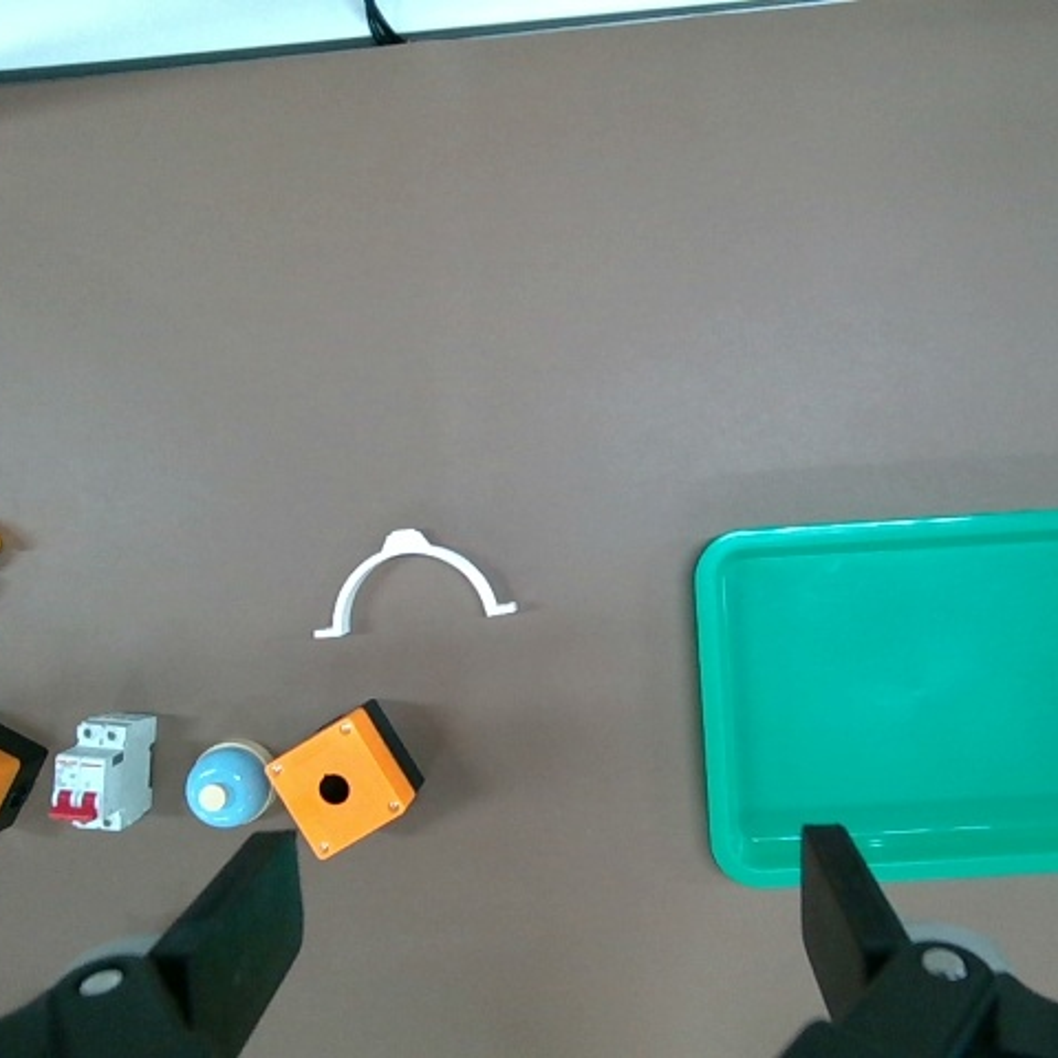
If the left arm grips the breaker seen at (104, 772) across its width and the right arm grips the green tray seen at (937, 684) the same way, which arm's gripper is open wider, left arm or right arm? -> right arm
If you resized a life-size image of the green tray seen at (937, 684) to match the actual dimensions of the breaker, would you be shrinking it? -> yes
